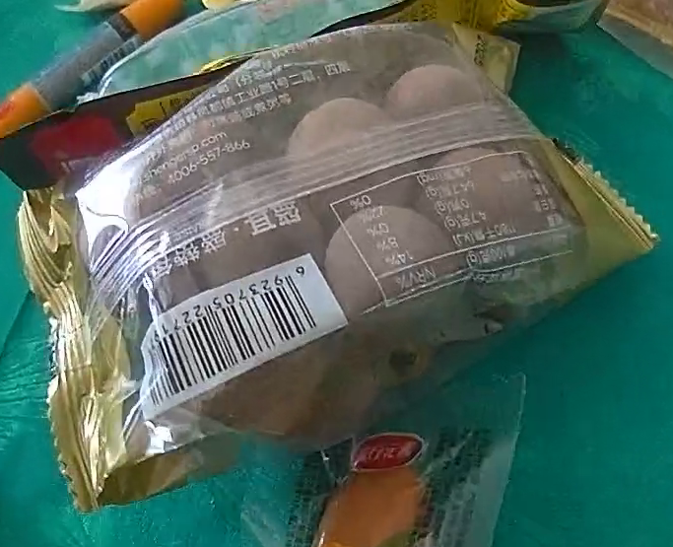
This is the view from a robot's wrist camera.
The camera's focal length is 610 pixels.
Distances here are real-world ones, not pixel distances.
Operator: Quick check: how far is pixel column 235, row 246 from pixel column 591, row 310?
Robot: ~0.092 m.
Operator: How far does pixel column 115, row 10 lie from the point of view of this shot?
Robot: ~0.241 m.
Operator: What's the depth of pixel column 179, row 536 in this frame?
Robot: ~0.134 m.
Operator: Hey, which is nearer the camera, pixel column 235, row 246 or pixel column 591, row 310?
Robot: Pixel column 235, row 246.
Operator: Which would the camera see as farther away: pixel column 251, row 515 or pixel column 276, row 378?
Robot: Pixel column 251, row 515.
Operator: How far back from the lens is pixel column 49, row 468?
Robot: ~0.147 m.
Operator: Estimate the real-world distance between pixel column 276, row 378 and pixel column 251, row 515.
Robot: ~0.051 m.
